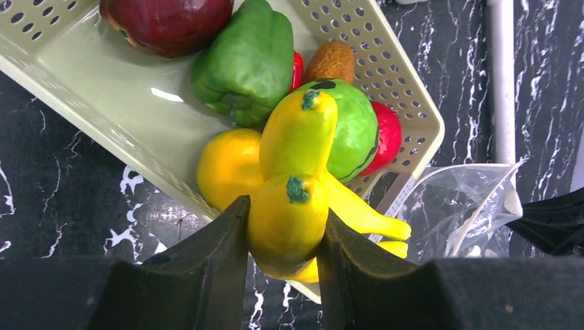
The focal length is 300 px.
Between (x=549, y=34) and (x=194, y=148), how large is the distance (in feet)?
2.110

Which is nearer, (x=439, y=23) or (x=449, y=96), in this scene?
(x=439, y=23)

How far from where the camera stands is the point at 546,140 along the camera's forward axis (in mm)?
568

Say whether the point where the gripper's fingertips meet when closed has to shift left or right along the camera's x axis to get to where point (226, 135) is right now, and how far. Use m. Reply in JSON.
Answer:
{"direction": "left", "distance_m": 0.045}

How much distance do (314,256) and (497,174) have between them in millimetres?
263

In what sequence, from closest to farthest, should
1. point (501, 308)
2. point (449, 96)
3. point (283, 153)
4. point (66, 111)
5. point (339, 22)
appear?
point (501, 308) → point (283, 153) → point (66, 111) → point (339, 22) → point (449, 96)

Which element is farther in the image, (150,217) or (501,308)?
(150,217)

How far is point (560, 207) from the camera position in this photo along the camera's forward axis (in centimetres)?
33.0

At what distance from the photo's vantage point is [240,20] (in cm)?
20.7

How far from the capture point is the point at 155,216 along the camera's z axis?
10.07 inches

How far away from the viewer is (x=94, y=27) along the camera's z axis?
21.5 centimetres

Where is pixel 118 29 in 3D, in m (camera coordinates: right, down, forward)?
(-0.110, -0.091, 0.193)

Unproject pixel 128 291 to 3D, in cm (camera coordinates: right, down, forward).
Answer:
(-2.2, 1.7, 4.0)

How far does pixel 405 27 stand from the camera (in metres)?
0.360

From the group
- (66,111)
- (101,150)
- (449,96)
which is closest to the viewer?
(66,111)

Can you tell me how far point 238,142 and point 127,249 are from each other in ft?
0.435

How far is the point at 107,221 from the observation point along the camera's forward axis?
23.9 cm

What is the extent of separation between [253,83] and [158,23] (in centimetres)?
6.9

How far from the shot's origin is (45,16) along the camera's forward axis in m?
0.178

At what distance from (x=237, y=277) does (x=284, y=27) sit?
19.0 cm

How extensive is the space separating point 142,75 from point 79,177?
92 millimetres

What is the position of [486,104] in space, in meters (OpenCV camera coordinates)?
(0.312, -0.100, 0.460)

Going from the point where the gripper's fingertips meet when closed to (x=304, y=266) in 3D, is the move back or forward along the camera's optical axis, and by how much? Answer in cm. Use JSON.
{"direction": "back", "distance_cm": 2.8}

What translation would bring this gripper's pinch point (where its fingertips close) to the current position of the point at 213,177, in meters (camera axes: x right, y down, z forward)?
(-0.052, -0.010, 0.075)

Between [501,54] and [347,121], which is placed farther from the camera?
[501,54]

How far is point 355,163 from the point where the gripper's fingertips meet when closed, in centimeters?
8.6

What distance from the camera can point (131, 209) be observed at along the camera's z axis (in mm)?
246
